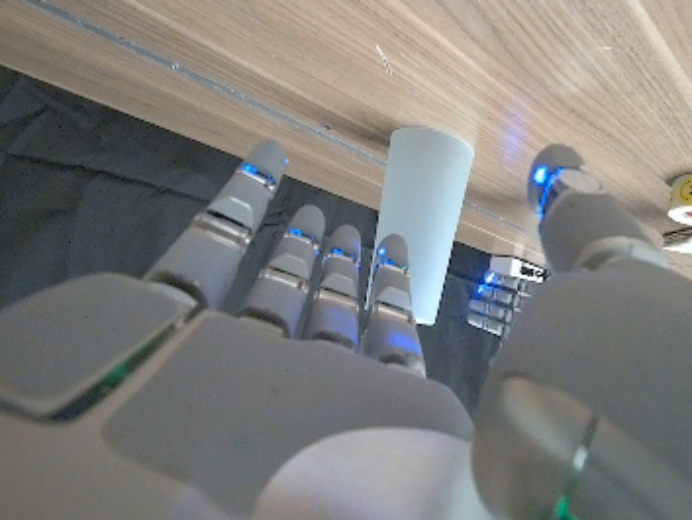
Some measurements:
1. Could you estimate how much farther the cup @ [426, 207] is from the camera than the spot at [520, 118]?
about 7.4 cm
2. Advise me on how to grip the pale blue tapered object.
Close the fingers gently around its sides and keep it upright so it doesn't tip or get squashed.
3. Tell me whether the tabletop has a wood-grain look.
Yes, the tabletop has a wood-grain look.
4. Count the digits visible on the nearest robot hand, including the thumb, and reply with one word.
Five
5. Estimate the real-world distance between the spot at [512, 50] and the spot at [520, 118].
about 9.0 cm
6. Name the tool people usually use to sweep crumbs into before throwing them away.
A dustpan
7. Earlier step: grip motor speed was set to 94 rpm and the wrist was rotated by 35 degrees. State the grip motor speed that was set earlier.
94 rpm
